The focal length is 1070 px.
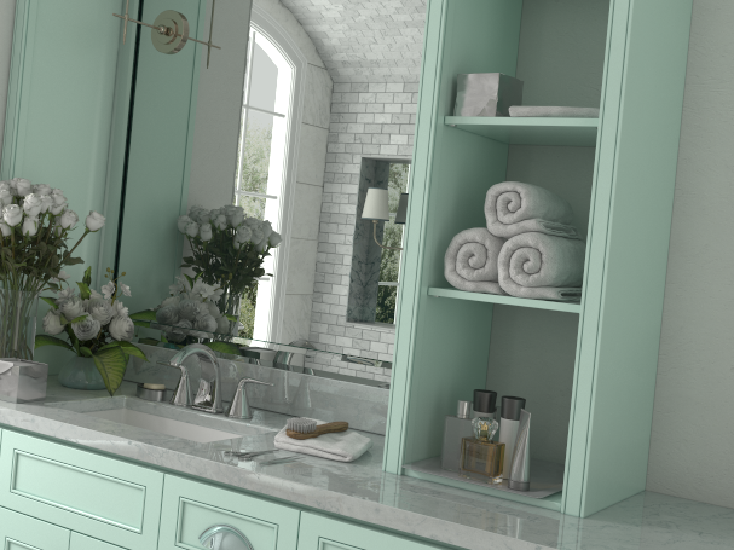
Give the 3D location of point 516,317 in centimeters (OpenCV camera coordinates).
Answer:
(40, 11, 292)

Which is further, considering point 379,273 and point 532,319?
point 379,273

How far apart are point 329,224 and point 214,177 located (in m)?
0.48

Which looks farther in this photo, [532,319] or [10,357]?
[10,357]

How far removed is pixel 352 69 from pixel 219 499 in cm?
137

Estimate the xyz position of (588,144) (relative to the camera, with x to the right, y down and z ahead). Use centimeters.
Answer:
(56, -33, 278)

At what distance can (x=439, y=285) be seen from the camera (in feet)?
8.75

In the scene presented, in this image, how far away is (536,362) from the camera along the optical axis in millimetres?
2889

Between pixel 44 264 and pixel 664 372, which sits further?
pixel 44 264

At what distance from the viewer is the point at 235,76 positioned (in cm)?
343

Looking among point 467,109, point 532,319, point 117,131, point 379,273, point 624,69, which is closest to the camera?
point 624,69

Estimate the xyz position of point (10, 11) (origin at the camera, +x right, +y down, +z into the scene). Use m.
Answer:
(-1.14, -0.84, 3.33)

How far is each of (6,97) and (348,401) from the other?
1.47 metres

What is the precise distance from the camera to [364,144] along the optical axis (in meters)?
3.17

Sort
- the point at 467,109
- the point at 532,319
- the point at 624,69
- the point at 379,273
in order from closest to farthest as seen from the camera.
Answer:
1. the point at 624,69
2. the point at 467,109
3. the point at 532,319
4. the point at 379,273

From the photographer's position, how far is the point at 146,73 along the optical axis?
11.9 feet

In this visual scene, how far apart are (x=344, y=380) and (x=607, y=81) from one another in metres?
1.24

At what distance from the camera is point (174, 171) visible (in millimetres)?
3548

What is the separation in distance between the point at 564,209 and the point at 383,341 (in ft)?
2.37

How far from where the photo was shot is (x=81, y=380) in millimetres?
3320

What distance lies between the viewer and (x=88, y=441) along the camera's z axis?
8.93ft

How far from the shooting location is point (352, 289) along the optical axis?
3.18 meters

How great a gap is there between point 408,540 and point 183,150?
1747 millimetres
